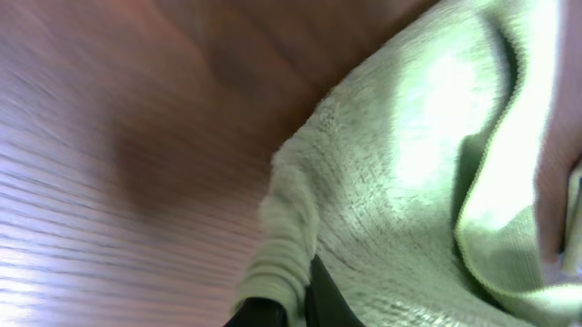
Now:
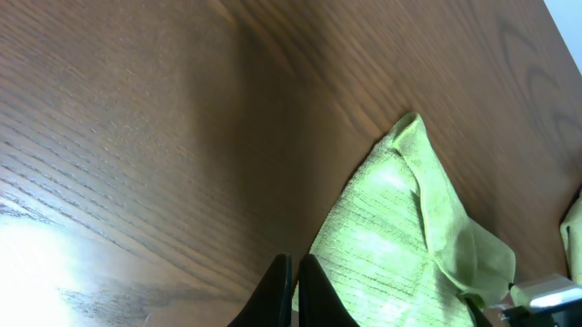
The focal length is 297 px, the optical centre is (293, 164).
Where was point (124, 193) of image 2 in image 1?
out of view
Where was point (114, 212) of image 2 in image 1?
out of view
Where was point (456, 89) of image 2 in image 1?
out of view
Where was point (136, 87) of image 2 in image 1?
out of view
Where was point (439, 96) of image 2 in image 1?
out of view
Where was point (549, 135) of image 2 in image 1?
out of view
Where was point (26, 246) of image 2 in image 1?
out of view
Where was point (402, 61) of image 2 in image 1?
out of view
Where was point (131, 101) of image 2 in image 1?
out of view
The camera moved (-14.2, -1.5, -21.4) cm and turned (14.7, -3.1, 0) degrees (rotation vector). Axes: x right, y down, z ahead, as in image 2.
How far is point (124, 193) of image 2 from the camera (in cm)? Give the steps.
Same point in image 1: out of view, so can't triangulate
Estimated depth ≈ 19.9 cm
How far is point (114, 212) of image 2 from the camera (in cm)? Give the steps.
Same point in image 1: out of view, so can't triangulate
Estimated depth ≈ 19.7 cm
